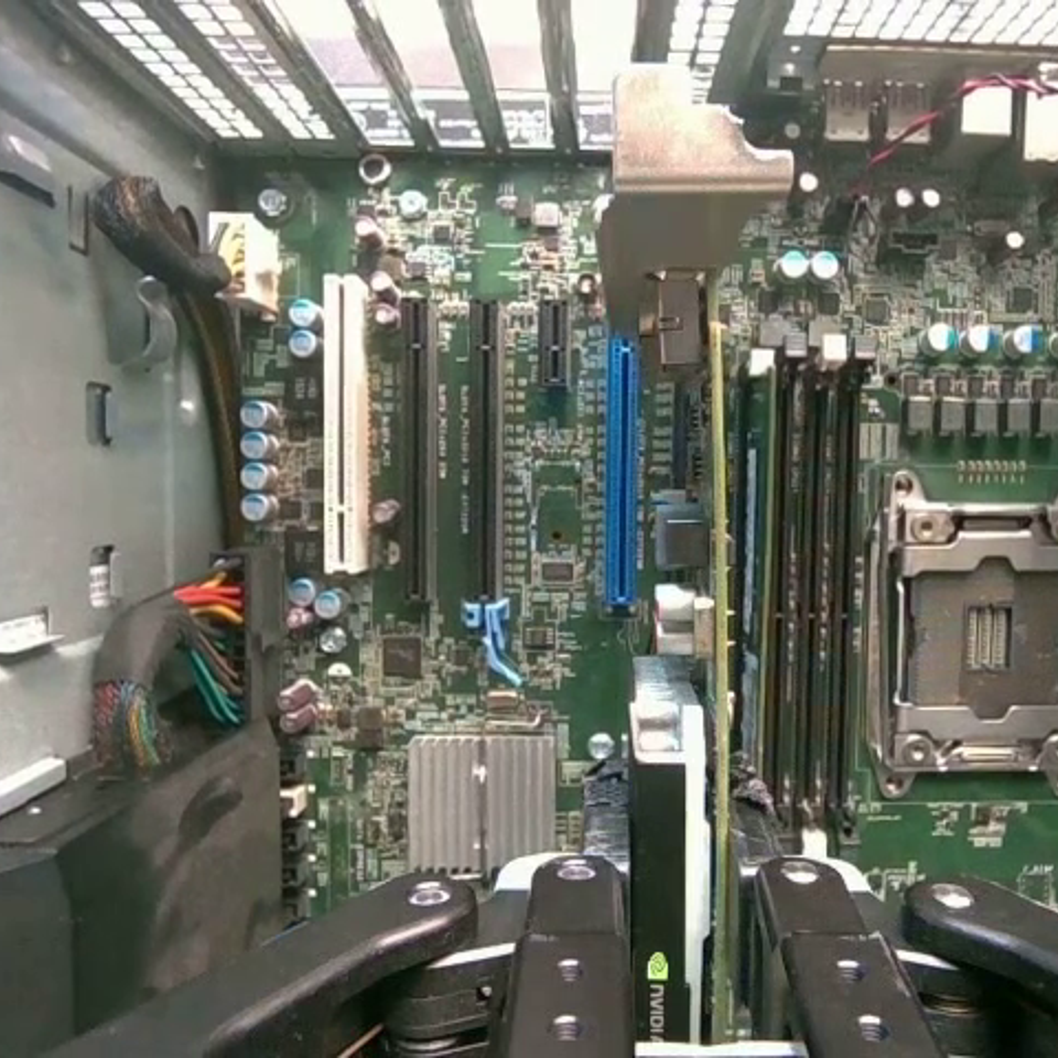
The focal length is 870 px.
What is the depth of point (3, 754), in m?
0.169
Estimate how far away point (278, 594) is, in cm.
25.7
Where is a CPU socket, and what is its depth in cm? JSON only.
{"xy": [988, 589], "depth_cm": 27.0}
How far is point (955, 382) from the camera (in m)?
0.268
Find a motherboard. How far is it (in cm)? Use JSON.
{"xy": [479, 490], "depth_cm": 26.0}
